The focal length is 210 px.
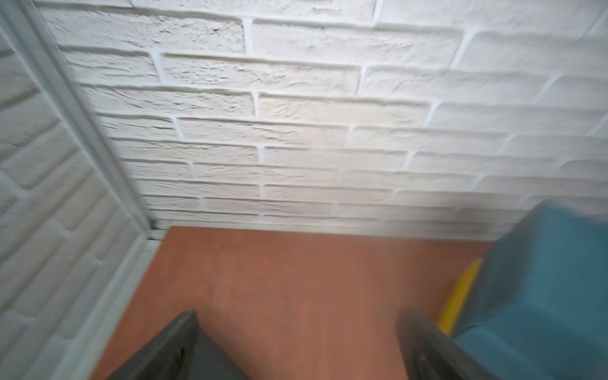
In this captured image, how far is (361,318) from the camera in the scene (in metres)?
0.40

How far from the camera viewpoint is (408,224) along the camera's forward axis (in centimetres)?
55.8

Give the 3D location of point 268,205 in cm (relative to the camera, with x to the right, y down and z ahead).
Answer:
(-7.6, 2.4, 52.8)

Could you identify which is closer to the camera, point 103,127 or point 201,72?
point 201,72

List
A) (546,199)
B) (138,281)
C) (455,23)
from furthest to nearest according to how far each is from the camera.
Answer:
1. (546,199)
2. (138,281)
3. (455,23)

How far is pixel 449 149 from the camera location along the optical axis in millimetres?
416

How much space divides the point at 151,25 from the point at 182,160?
0.22 meters

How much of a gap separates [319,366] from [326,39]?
0.47m

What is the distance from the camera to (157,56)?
320 millimetres

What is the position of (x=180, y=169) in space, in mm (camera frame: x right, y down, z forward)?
(-259, -52, 465)

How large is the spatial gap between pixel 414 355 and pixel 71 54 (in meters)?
0.52

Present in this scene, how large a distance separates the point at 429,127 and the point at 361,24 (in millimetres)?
206

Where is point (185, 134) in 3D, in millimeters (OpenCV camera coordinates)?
(-217, -109, 407)

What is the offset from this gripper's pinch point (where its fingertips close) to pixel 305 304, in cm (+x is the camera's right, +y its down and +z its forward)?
(1.2, 14.9, 32.1)

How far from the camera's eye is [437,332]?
0.07 m

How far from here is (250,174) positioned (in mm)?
470

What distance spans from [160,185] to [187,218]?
0.10 meters

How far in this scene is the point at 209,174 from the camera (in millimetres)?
473

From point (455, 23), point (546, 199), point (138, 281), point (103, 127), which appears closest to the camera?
point (455, 23)

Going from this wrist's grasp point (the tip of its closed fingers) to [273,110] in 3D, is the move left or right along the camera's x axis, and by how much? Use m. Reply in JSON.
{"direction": "left", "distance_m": 0.045}

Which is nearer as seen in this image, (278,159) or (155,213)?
(278,159)

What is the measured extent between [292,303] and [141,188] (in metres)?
0.42

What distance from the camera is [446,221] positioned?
54.9cm

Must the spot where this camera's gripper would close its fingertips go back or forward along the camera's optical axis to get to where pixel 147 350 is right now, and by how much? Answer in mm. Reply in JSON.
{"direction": "back", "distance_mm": 27}

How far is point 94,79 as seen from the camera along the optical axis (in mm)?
345

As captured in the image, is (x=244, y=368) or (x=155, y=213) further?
(x=155, y=213)

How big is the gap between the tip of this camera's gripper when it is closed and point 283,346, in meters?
0.33
